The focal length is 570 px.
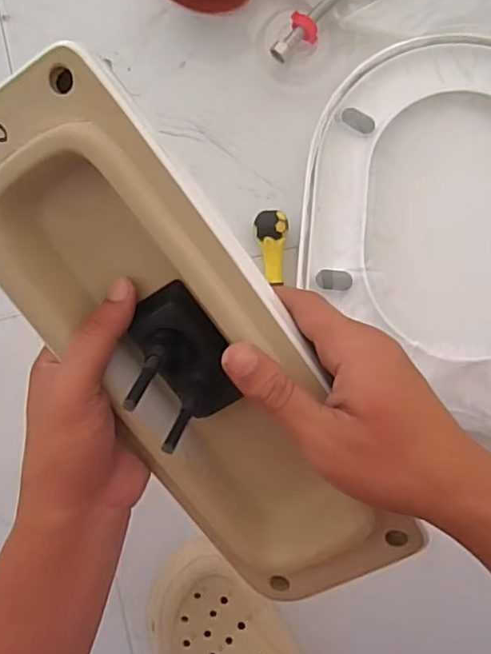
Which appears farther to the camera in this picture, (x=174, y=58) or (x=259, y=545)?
(x=174, y=58)

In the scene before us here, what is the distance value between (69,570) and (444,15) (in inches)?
23.87

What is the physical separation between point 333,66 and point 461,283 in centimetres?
26.7

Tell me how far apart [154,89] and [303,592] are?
494mm

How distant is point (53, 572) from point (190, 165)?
1.338 ft

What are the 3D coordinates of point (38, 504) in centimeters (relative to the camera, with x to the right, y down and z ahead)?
(-10.7, 9.0, 31.0)

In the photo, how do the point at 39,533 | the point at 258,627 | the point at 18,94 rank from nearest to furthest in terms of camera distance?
the point at 18,94, the point at 39,533, the point at 258,627

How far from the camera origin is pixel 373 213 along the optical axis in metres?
0.56

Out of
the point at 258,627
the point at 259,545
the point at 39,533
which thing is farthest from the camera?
the point at 258,627

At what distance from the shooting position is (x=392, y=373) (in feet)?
0.93

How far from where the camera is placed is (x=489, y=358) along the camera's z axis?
0.54 m

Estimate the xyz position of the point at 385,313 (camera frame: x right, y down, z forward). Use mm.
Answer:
(137, -15, 549)

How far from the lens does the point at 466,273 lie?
0.55 m

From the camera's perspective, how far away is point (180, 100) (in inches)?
23.47

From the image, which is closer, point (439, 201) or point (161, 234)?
point (161, 234)

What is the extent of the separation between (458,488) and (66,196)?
245 millimetres

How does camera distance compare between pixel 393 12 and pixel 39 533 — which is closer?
pixel 39 533

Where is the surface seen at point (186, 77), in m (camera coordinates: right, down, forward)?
(-0.064, -0.273, 0.596)

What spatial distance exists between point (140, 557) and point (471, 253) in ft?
1.46

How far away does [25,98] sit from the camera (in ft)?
0.88

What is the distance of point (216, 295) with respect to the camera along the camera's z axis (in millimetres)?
293

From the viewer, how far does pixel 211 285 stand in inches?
11.51

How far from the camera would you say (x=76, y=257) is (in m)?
0.32
